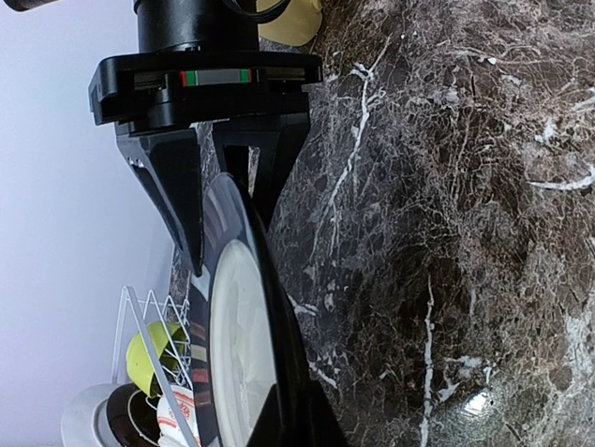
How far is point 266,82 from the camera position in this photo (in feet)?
0.40

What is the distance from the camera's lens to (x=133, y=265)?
53.7 centimetres

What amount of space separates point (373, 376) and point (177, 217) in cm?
20.3

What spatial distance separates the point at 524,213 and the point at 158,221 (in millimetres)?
560

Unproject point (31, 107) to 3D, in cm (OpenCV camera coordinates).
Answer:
(-42.9, -18.9, 37.1)

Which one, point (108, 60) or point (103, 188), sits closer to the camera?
point (108, 60)

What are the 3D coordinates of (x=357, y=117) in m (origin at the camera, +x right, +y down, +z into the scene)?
(0.056, -0.098, 0.283)

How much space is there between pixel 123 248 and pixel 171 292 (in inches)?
4.74

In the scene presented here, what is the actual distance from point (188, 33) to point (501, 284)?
8.70 inches

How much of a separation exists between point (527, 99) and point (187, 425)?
388 millimetres

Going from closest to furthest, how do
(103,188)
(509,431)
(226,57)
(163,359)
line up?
1. (226,57)
2. (509,431)
3. (163,359)
4. (103,188)

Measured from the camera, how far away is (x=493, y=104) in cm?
19.0

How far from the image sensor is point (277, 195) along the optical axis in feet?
0.51

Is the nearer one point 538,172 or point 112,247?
point 538,172

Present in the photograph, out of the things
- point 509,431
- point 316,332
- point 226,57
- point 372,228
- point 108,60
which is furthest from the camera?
point 316,332

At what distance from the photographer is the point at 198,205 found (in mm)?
128

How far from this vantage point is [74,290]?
0.46 m

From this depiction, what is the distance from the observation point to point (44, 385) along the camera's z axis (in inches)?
16.72

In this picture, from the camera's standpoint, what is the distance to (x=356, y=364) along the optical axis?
0.25 meters

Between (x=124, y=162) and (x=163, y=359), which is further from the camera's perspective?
(x=124, y=162)

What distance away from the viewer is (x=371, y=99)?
0.27 meters

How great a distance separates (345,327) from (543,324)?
0.533 ft

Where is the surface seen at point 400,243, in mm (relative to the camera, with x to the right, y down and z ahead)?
(79, 15, 239)
